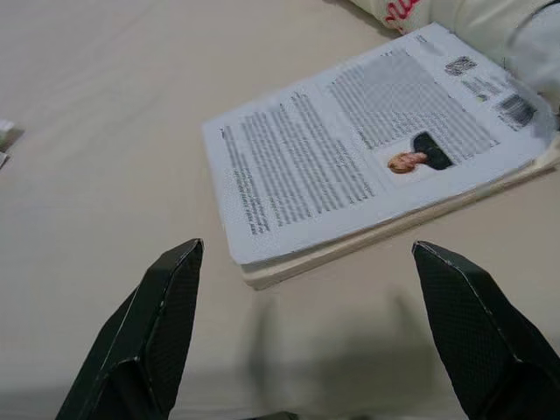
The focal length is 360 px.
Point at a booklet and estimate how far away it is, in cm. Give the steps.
Pixel: (367, 150)
Edge pixels: (219, 208), (522, 85)
Apparent size = √((522 - 219)² + (208 - 85)²) = 327 px
Physical size ≈ 20.4 cm
Depth = focal length × physical size / apparent size = 360 × 20.4 / 327 = 22.5 cm
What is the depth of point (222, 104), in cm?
31.9
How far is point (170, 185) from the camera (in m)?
0.28
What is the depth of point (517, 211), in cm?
20.3
